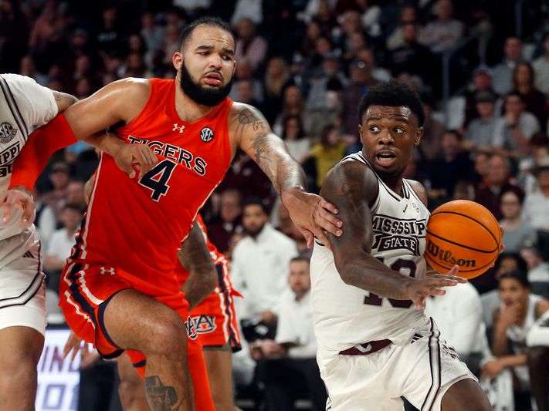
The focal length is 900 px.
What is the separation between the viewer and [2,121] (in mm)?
4430

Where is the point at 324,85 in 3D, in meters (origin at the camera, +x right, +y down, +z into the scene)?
(0.67, -1.59, 11.93)

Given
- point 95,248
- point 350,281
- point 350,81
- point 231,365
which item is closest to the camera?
point 350,281

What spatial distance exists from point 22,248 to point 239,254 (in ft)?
14.4

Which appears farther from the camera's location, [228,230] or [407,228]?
[228,230]

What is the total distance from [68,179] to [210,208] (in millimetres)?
1952

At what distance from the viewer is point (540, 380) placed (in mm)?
7084

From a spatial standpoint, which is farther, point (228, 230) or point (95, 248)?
point (228, 230)

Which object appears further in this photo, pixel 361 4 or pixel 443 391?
pixel 361 4

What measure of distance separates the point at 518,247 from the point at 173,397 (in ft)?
17.6

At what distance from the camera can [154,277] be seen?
15.0ft

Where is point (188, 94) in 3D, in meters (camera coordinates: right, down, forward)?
(-0.44, -0.56, 4.55)

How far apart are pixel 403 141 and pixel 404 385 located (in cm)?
115

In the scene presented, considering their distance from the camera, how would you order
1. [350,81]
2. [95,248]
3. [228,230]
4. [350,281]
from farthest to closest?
[350,81]
[228,230]
[95,248]
[350,281]

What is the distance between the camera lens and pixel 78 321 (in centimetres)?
449

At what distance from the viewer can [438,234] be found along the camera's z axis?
434 centimetres

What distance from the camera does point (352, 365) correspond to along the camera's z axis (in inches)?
166

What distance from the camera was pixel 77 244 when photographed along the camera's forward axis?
4688 millimetres

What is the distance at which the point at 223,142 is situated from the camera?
4542mm

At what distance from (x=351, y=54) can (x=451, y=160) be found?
9.02 ft

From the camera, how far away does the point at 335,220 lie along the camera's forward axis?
12.7 ft

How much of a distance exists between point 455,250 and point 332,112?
712 centimetres

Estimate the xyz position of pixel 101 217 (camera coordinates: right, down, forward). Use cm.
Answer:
(-88, 6, 459)
